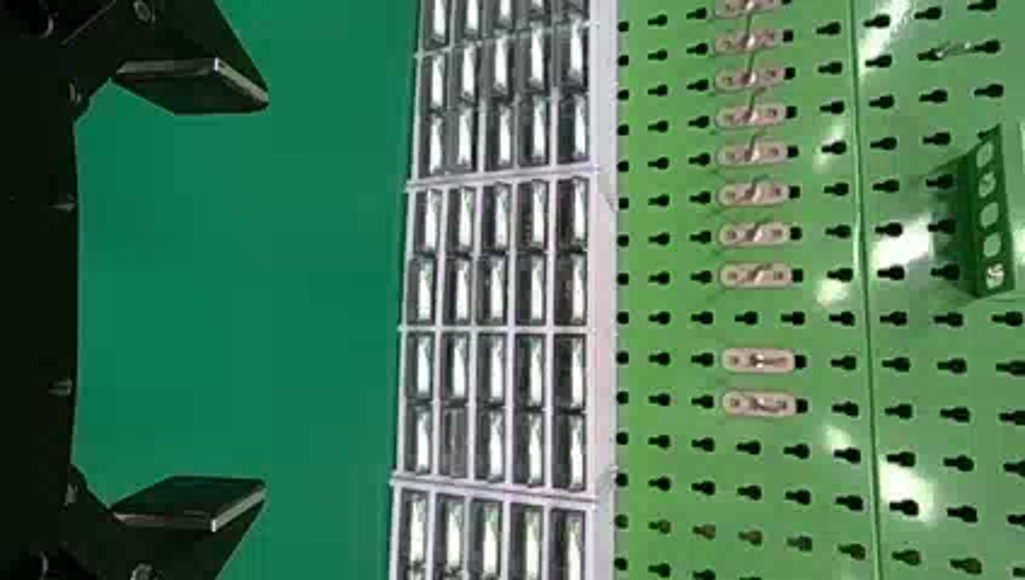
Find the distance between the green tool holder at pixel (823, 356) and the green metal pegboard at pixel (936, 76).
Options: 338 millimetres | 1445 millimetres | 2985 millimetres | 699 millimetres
338 millimetres
